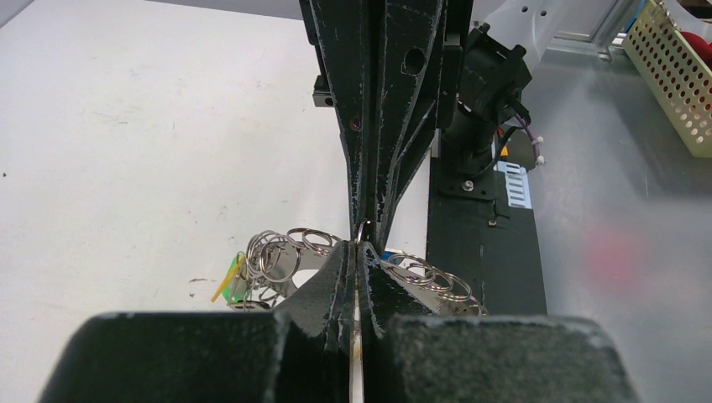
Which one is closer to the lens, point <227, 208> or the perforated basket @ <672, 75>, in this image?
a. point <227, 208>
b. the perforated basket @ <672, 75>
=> a
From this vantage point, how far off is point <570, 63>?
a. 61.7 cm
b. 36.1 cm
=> a
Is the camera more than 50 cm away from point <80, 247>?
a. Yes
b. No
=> b
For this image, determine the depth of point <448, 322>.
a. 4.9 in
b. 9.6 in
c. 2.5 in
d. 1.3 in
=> d
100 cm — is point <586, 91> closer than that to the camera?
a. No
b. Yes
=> b
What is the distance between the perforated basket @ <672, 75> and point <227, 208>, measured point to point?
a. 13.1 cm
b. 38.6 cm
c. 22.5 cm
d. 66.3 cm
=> d
